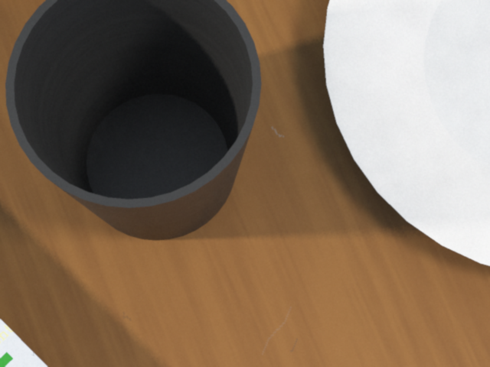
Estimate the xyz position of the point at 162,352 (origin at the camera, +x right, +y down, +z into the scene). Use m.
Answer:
(-0.032, 0.065, 0.731)

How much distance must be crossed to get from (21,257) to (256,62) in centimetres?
14.5

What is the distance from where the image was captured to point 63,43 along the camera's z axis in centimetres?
68.9

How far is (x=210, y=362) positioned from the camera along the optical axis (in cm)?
72.9

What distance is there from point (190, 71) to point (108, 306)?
0.096m

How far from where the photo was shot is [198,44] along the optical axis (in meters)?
0.704

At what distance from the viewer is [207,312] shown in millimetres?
735

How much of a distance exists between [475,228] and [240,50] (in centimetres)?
12.2

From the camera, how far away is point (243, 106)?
0.687m

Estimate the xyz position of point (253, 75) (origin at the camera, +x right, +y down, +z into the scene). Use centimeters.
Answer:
(0.3, -3.7, 65.5)

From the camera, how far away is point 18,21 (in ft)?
2.527

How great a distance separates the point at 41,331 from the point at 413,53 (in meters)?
0.182

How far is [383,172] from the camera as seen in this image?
0.727 metres

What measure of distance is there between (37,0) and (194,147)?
91mm

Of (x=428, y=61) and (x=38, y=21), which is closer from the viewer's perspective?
(x=38, y=21)

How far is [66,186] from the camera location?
647 millimetres

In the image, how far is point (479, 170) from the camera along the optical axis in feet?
2.427

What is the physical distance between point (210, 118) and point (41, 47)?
98 millimetres

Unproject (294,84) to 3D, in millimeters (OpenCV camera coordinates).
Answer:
(20, -39, 758)
